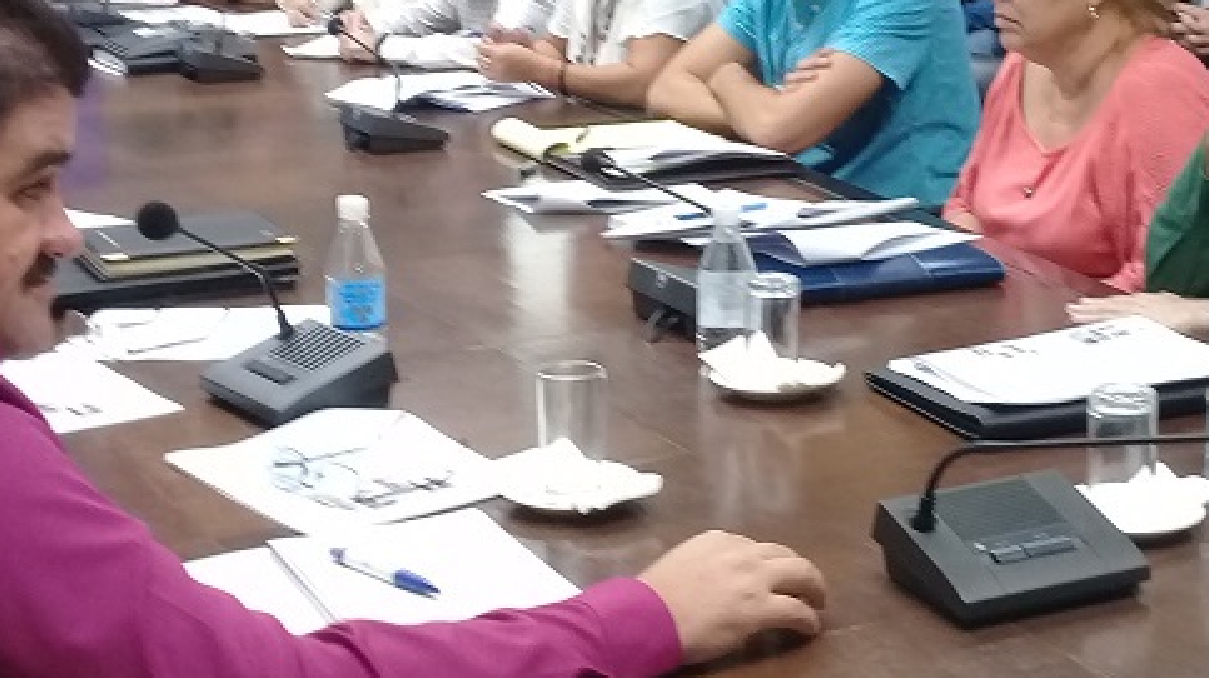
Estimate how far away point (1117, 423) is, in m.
1.81
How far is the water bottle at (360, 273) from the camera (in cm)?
230.6
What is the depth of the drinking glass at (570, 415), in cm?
190.6
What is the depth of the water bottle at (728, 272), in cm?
230.4
